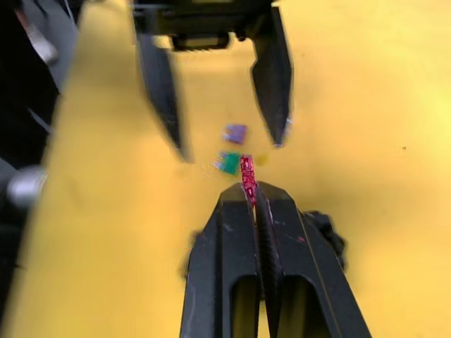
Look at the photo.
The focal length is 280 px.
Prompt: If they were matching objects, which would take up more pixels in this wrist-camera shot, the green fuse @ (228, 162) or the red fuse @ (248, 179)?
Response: the red fuse

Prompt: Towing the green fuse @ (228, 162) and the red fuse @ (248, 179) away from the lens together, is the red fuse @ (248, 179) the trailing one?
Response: yes

